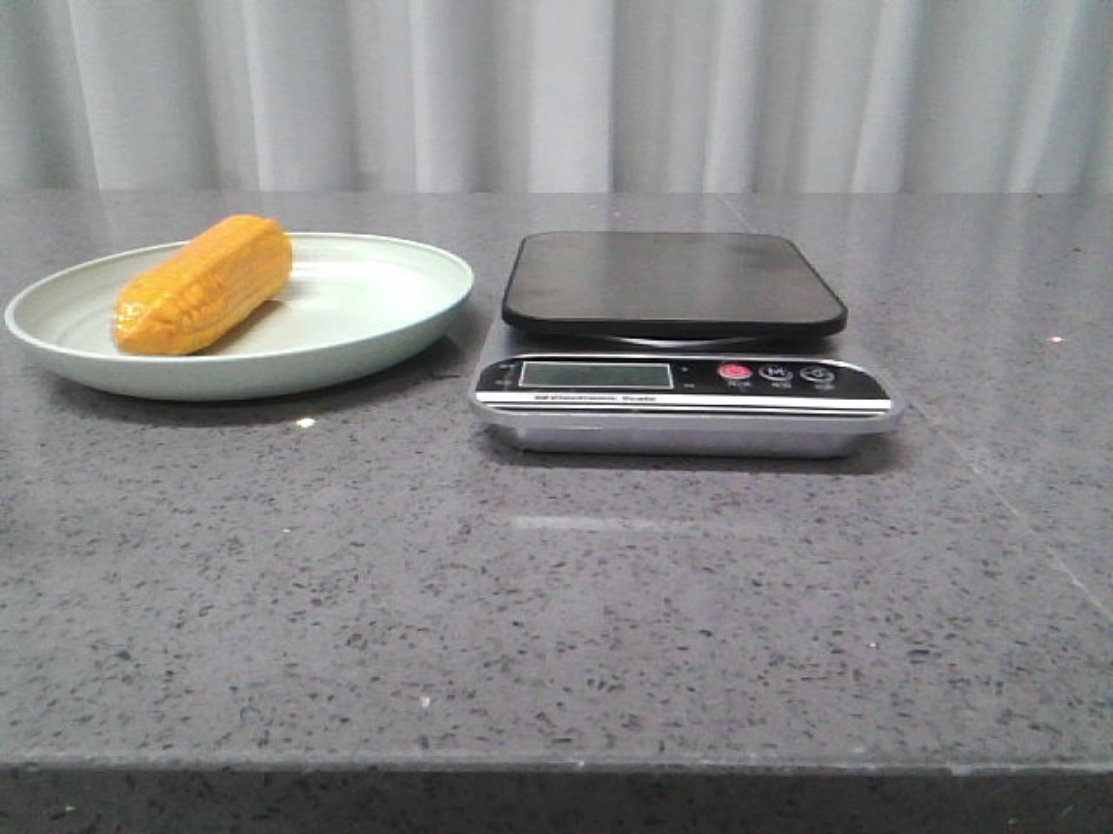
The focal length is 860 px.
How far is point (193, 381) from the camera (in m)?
0.306
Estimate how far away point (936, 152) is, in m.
0.816
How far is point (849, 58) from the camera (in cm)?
77.5
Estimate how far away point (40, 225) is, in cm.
80.8
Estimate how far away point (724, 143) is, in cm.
74.5
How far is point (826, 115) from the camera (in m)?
0.802
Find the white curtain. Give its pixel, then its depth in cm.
(99, 98), 73.7 cm
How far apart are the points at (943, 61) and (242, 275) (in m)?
0.695
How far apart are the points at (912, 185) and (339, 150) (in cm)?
54.5
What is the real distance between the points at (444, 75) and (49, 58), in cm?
39.6
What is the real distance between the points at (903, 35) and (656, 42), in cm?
21.4
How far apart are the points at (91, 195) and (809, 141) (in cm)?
70.9
